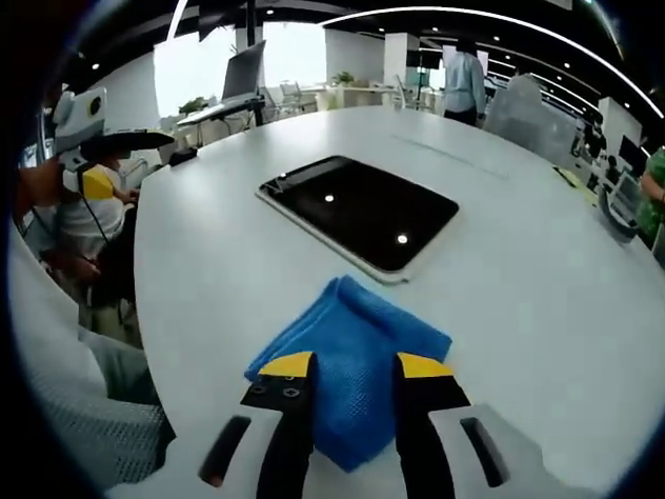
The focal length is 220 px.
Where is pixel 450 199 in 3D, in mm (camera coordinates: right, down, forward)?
(158, -69, 264)

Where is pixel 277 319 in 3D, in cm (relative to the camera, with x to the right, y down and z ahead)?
(-4.1, 5.1, 15.5)

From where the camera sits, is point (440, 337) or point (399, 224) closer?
point (440, 337)

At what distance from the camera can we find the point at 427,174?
0.321 metres

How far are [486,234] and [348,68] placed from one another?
6074 mm

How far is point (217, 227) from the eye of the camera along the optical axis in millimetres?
243

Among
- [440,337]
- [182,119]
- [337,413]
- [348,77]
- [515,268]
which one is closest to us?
[337,413]

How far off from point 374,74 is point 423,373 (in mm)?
6686

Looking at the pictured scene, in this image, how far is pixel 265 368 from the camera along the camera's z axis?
8.6 centimetres

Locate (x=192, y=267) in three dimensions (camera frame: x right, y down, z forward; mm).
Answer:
(-146, 18, 197)

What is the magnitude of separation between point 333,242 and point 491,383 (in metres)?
0.178

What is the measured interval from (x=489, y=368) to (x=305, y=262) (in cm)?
17.3

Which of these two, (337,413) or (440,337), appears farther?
(440,337)

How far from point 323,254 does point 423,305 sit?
3.84 inches

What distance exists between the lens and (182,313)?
158mm

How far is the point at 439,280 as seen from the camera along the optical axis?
6.70 inches

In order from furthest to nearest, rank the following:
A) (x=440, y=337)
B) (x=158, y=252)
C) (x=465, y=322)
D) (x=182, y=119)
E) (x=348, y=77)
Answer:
1. (x=348, y=77)
2. (x=182, y=119)
3. (x=158, y=252)
4. (x=465, y=322)
5. (x=440, y=337)

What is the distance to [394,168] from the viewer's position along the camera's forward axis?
1.091 feet

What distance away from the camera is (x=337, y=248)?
0.660 ft

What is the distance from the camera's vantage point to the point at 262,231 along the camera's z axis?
0.231 metres

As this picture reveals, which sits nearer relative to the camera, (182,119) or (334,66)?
(182,119)

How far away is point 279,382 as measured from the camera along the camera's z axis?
7.7 cm

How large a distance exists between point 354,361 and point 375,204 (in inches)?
7.02
